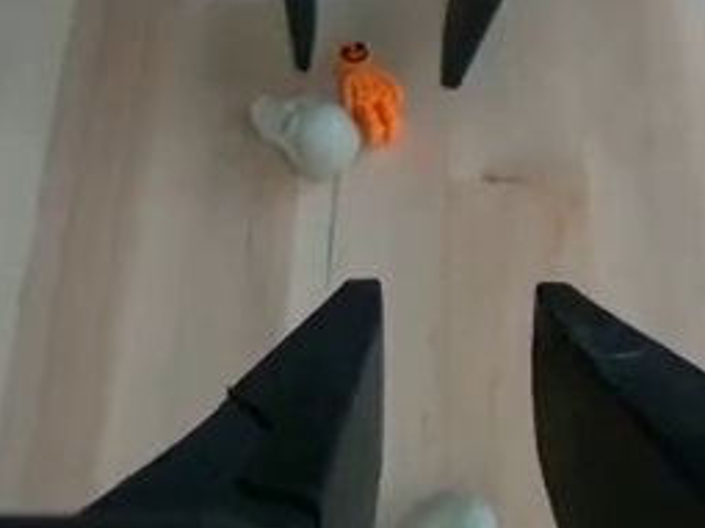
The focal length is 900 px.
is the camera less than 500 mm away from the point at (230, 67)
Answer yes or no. Yes.
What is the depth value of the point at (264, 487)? Depth: 6.4 cm.
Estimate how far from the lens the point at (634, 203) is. Depth: 27.7 cm.
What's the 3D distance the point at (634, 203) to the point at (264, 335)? They're about 12.1 cm apart.
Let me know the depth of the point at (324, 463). 6.6 cm or so.
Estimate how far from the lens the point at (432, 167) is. Looks like 27.6 cm.
